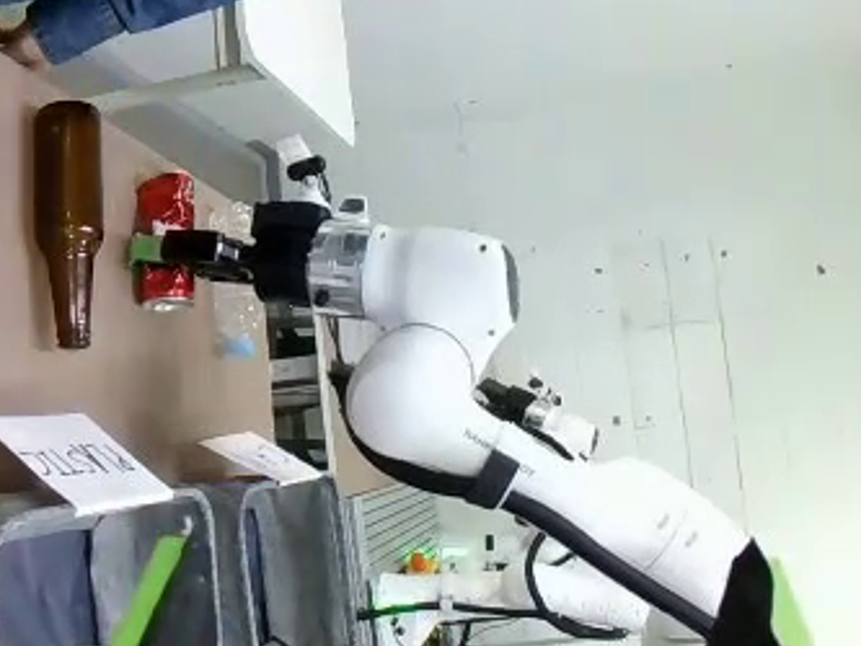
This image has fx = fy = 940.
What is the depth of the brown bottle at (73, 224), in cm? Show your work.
True span ≈ 5.3 cm
Edge pixels: (34, 224), (102, 224)
Span in the image = 102 − 34 = 68 px
Distance = focal length × true span / span in the image = 940 × 5.3 / 68 = 73.3 cm
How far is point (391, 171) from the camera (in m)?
3.763
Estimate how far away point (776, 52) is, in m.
3.277
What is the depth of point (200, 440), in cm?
94.4
